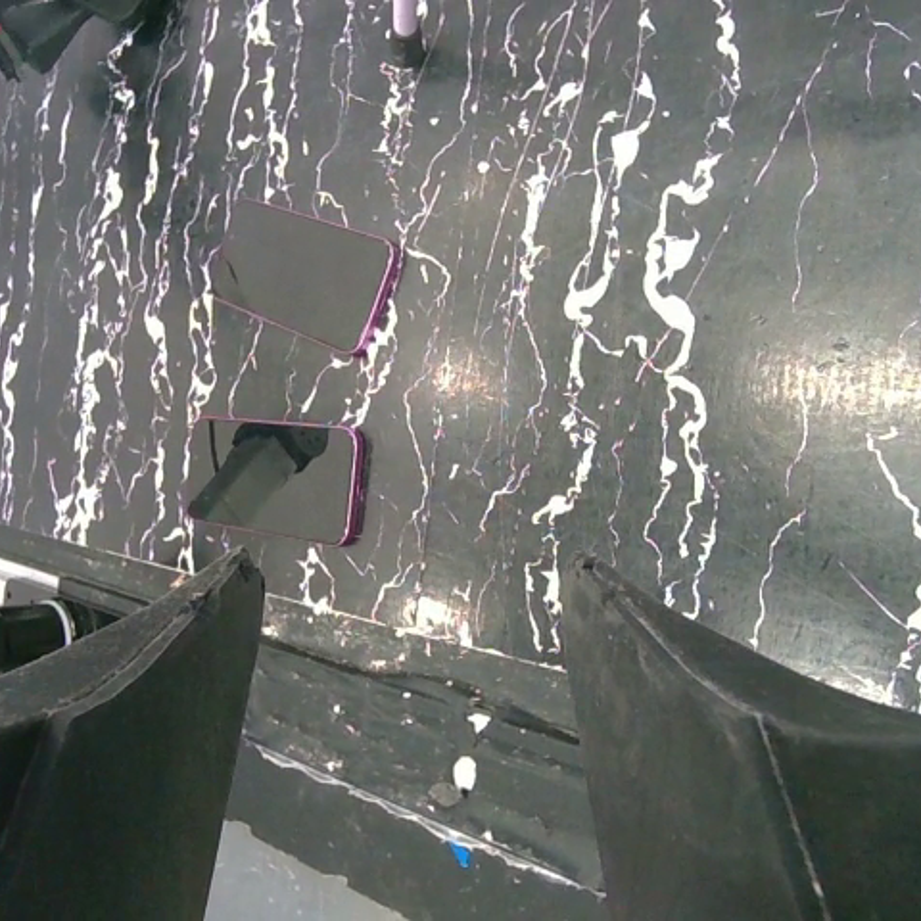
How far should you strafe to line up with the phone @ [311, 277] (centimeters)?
Just about 6.6cm left.
